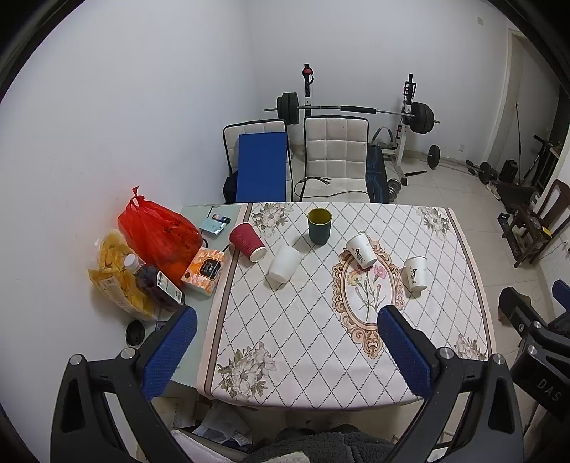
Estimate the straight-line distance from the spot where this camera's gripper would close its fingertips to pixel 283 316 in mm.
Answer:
489

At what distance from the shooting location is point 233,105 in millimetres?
1356

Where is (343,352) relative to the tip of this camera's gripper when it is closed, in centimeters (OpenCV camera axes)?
(14.8, 25.8, 37.2)

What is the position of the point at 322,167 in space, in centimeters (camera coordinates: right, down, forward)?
(23.9, -50.5, 140.7)

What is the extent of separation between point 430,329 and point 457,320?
113mm

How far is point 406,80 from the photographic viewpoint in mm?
1595

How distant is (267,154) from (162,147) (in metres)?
0.678

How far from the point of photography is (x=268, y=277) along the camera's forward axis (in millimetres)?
665

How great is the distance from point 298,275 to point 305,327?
16.7 centimetres

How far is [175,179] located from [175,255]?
0.409 metres

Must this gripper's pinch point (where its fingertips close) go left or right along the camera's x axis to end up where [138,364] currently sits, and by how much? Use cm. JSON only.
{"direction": "left", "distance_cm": 6.0}

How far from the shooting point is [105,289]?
425mm

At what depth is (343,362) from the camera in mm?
485

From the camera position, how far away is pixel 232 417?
83.3cm

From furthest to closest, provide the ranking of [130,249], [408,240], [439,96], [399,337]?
[439,96] > [408,240] > [130,249] > [399,337]

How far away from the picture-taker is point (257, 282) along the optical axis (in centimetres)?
65.7

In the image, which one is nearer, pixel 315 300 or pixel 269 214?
pixel 315 300

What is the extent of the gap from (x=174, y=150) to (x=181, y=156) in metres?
0.060

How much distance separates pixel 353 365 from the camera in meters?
0.476

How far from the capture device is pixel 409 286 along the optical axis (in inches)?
23.41

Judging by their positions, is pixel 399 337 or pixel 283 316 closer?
pixel 399 337

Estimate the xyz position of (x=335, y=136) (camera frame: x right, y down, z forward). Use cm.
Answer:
(29.9, -66.6, 123.8)

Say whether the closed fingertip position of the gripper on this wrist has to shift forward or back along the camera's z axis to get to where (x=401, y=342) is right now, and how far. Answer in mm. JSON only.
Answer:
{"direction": "back", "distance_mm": 44}

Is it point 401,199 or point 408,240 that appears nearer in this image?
point 408,240

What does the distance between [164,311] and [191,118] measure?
35.12 inches

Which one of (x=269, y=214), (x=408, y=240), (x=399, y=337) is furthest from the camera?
(x=269, y=214)

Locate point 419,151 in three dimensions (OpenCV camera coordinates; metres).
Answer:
(1.716, -1.178, 2.268)
